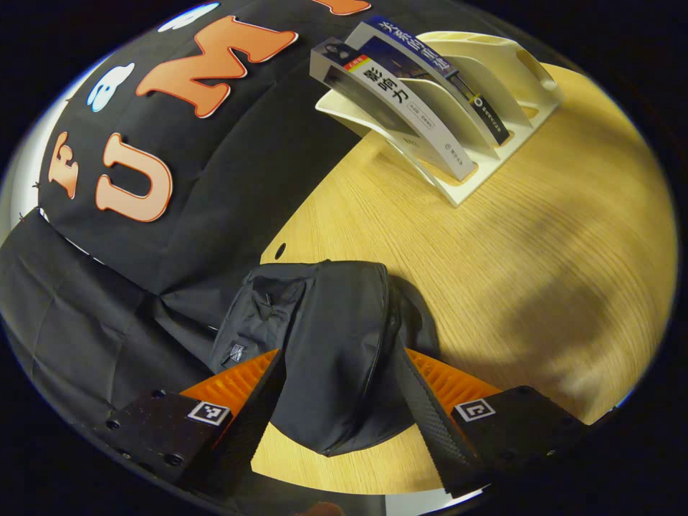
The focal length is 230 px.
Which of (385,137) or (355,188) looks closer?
(385,137)

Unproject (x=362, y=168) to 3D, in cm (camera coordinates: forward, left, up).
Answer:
(49.3, -4.4, 23.6)

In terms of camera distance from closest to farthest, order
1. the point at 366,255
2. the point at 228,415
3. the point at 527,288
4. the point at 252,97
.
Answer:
the point at 228,415 → the point at 527,288 → the point at 366,255 → the point at 252,97

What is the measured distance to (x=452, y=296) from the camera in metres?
0.199

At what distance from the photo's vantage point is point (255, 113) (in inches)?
18.05

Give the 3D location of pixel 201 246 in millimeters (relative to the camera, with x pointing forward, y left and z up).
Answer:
(701, 503, 50)

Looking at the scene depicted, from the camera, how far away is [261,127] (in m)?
0.495

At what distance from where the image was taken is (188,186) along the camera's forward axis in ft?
1.774

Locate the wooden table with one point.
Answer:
(542, 237)

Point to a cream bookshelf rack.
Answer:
(484, 72)

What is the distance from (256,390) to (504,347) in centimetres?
17.6

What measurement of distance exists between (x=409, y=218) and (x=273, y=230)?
56.2 cm

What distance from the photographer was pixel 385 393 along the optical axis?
0.161 meters

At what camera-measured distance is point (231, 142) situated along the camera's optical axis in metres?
0.498

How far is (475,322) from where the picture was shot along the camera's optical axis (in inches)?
6.59

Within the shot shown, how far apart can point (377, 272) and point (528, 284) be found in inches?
5.78

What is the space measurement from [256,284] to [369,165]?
15.09 inches

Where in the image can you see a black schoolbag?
(319, 337)

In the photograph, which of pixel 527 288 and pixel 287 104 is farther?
pixel 287 104

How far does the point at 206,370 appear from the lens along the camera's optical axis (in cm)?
70.0
